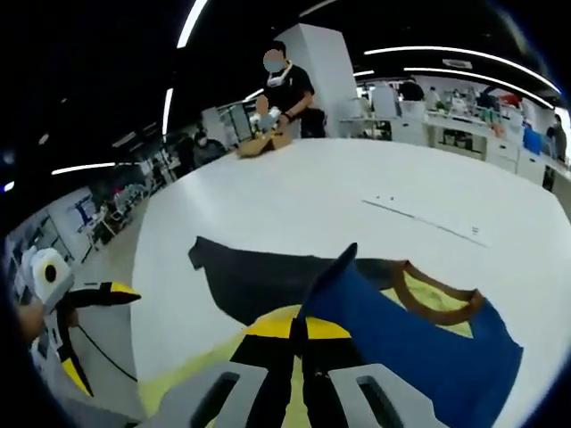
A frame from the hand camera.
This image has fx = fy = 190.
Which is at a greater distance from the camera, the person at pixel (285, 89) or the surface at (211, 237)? The person at pixel (285, 89) sits farther back.
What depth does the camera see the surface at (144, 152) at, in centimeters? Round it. 332 centimeters from the camera.
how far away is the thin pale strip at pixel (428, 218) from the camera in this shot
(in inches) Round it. Its depth is about 12 inches.
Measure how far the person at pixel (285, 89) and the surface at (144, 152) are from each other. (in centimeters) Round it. The distance is about 441 centimeters.
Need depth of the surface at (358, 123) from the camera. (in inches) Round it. 93 inches or so.
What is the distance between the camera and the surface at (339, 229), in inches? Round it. Estimated at 13 inches.
